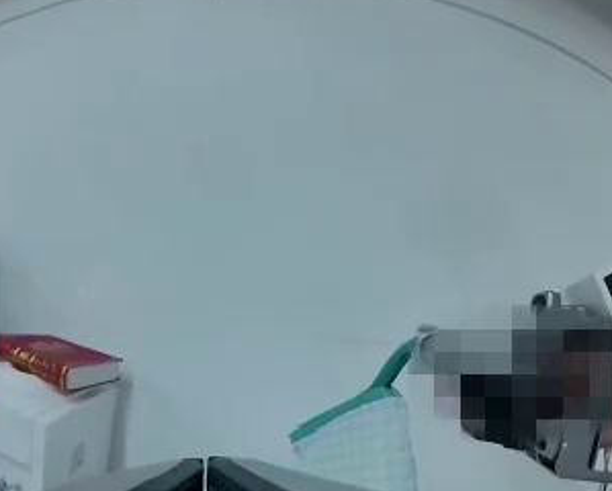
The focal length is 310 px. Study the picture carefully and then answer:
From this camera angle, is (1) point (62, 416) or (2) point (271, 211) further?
(2) point (271, 211)

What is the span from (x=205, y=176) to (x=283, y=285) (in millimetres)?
333

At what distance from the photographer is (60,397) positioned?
0.418 m

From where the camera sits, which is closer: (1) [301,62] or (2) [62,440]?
(2) [62,440]

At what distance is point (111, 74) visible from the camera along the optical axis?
2.622 ft

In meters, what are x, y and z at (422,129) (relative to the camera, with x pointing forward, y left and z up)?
(0.838, -0.312, 0.304)

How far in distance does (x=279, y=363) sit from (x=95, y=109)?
898 mm

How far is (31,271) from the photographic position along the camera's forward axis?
649 millimetres

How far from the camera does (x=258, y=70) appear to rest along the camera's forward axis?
83.0 centimetres

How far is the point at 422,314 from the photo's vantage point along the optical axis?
0.740 m

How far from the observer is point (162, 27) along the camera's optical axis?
84.8 centimetres

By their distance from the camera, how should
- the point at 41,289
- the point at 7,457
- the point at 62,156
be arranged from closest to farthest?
the point at 7,457 < the point at 41,289 < the point at 62,156

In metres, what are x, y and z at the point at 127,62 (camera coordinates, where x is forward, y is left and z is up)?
(0.811, 0.505, 0.600)

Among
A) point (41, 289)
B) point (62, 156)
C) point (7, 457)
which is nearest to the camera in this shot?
point (7, 457)

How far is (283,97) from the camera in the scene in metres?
0.817

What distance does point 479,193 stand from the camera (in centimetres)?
82.0

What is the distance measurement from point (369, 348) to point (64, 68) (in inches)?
50.15

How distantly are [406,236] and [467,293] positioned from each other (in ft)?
0.680

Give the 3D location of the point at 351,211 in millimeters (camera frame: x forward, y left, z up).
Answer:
(769, -107, 80)

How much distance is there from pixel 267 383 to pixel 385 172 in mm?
583

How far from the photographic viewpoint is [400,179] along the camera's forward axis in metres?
0.800

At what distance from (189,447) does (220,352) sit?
0.840 feet
